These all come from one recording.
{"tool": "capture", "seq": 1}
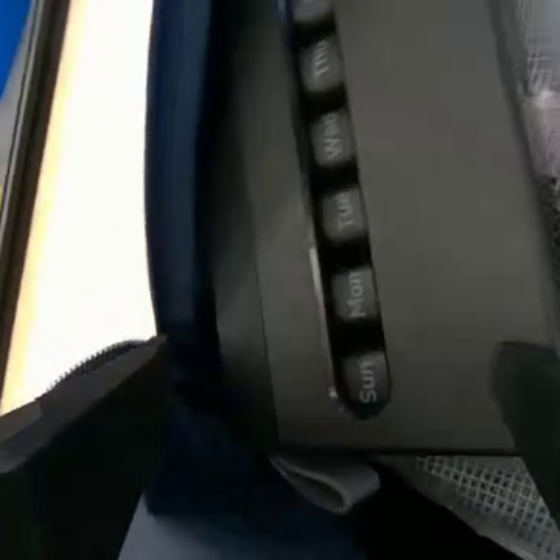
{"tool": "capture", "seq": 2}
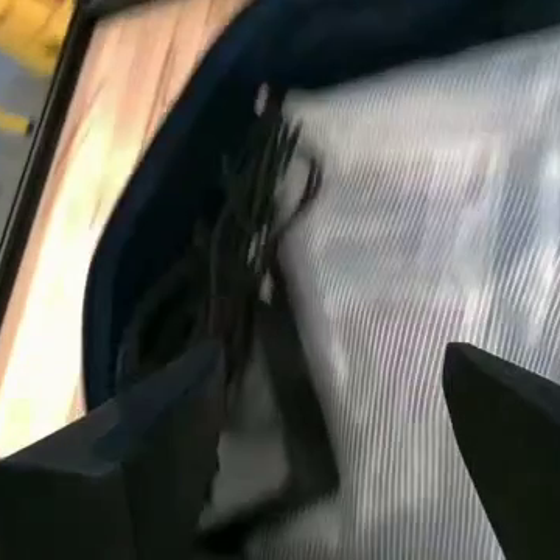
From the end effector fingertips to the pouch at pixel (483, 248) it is 153 millimetres.
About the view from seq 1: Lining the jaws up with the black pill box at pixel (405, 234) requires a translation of 20 millimetres right and 25 millimetres up.
